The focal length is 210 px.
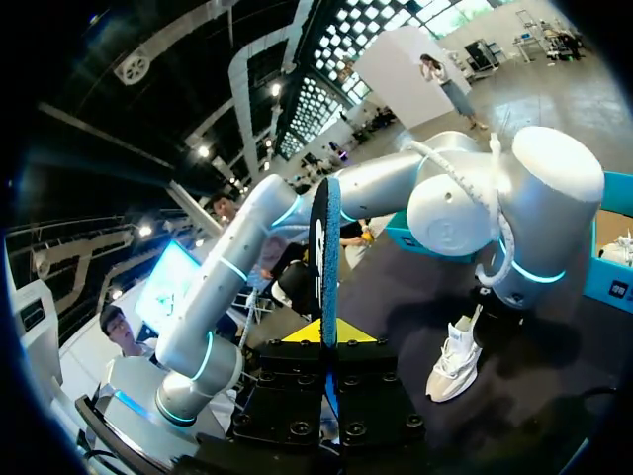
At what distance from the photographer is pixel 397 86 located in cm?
442.3

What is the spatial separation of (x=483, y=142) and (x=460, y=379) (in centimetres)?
333.1

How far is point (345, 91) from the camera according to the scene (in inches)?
230.27

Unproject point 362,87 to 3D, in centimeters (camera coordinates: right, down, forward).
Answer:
(107.1, -519.8, 546.9)

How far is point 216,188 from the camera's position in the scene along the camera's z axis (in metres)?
6.942

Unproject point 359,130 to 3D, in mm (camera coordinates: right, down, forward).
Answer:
(1103, -4290, 7009)

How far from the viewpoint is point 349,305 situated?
0.898 metres

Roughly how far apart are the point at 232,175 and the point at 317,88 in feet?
14.958

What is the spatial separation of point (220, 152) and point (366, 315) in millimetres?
7906

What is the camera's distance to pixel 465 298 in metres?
0.498

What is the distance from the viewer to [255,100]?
5.580 metres

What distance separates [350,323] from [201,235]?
7325 mm

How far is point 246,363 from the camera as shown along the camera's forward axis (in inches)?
108.91

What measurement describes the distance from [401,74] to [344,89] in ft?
7.955

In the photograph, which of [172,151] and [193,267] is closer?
[193,267]

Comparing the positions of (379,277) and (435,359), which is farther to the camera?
(379,277)

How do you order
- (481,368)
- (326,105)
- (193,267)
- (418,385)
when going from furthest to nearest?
(326,105)
(193,267)
(418,385)
(481,368)

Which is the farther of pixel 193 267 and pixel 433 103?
pixel 433 103

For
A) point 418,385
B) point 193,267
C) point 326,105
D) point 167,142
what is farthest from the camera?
point 326,105

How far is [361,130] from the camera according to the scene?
22.874 ft

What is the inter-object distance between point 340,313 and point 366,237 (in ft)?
3.228

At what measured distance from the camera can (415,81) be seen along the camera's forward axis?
3.939 meters

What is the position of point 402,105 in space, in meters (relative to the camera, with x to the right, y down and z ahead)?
(2.105, -4.056, 4.881)
